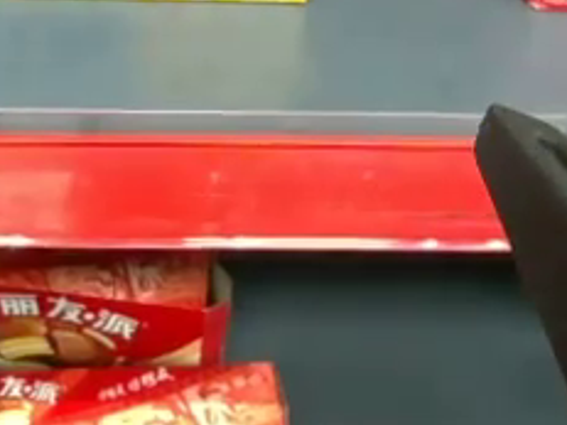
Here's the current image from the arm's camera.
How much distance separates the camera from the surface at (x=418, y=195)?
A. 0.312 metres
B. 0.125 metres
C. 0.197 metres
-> A
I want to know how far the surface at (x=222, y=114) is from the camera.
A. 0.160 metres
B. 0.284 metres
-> B
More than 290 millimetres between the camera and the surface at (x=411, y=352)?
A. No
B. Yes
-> B
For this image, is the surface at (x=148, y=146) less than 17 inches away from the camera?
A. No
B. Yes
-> B
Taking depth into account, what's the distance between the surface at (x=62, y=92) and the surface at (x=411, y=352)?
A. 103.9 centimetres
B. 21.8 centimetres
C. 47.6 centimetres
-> C
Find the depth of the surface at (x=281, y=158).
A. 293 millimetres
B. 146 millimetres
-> A
